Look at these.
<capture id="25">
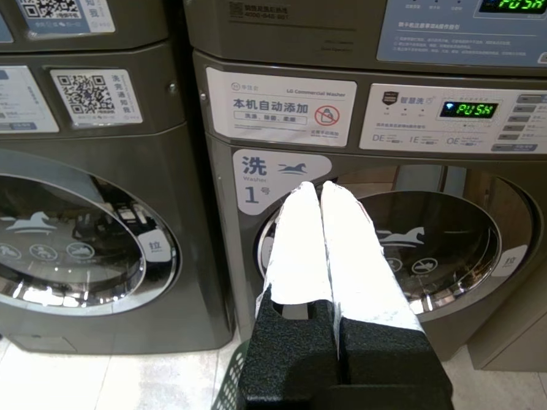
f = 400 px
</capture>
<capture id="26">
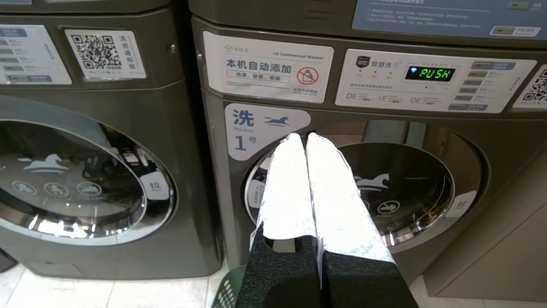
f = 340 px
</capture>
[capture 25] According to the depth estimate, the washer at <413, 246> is 0.759 meters from the camera.
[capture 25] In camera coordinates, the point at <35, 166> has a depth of 0.642 meters.
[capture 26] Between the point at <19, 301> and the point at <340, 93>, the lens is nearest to the point at <340, 93>.
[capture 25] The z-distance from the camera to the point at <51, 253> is 0.833 meters.
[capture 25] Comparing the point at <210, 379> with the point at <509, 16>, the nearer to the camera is the point at <509, 16>.
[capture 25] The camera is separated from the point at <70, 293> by 0.946 meters.
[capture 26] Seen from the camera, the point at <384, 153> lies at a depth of 0.670 meters.
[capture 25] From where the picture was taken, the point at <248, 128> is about 0.557 meters away.
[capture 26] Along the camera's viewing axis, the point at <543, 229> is 0.873 meters out.
